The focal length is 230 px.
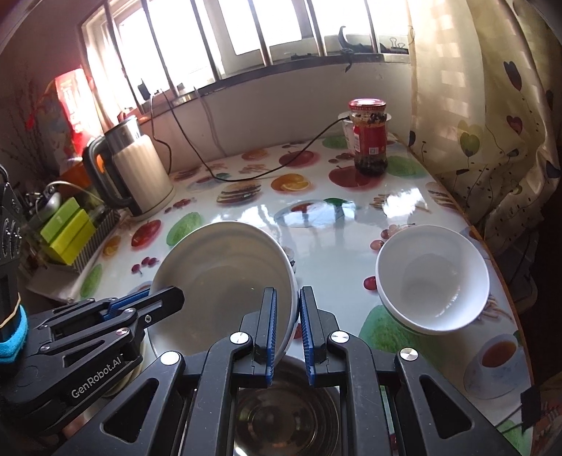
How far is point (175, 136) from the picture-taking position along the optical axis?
1.930ft

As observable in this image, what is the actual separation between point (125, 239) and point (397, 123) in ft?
2.465

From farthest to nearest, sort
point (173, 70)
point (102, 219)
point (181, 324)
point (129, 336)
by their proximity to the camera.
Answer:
point (102, 219), point (173, 70), point (181, 324), point (129, 336)

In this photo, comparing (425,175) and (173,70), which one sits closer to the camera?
(425,175)

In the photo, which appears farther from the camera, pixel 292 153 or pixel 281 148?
pixel 281 148

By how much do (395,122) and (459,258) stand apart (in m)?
0.487

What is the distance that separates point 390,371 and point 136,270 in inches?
16.29

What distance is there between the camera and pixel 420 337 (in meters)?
0.168

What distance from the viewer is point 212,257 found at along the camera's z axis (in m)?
0.161

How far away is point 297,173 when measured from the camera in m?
0.451

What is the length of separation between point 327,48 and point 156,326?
64.9cm

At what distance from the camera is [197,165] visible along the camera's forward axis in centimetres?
64.3

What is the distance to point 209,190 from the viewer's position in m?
0.490

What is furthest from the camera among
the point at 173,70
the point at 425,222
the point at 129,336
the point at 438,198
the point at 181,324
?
the point at 173,70

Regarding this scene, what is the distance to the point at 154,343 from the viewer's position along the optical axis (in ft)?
0.393

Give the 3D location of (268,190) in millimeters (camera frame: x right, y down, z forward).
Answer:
(-24, -72, 425)

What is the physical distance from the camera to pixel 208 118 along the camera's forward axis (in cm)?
55.4

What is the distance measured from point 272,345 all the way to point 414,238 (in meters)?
0.178

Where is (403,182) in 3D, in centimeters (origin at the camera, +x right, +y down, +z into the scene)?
(21.6, -8.2, 34.9)

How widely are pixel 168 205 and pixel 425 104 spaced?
0.643m

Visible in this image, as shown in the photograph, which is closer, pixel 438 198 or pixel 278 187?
pixel 438 198

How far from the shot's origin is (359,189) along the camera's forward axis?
36.2 centimetres

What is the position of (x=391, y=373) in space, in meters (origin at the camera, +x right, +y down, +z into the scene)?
(0.039, 0.051, 0.059)
